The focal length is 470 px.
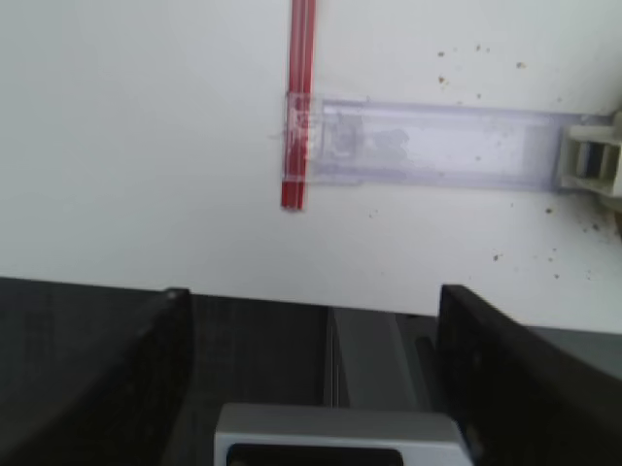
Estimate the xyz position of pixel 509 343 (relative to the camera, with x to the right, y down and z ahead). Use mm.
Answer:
(36, 24, 87)

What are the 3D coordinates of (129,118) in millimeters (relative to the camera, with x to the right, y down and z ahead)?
(-83, -42, 219)

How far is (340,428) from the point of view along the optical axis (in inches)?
9.27

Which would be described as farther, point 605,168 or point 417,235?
point 417,235

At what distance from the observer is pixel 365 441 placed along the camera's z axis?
229 millimetres

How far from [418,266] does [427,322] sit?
0.191ft

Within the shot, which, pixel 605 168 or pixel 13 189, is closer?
pixel 605 168

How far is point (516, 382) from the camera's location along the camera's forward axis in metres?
0.080

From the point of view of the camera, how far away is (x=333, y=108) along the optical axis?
8.40 inches

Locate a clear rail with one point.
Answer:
(428, 147)

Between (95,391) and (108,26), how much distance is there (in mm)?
184

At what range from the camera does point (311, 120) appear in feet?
0.706

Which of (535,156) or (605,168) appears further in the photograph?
(535,156)

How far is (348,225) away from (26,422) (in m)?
0.174

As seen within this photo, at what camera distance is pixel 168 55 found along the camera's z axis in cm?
21.2

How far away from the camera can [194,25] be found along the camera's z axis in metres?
0.208

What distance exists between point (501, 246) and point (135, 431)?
0.186 metres

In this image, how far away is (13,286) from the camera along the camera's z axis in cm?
72.2
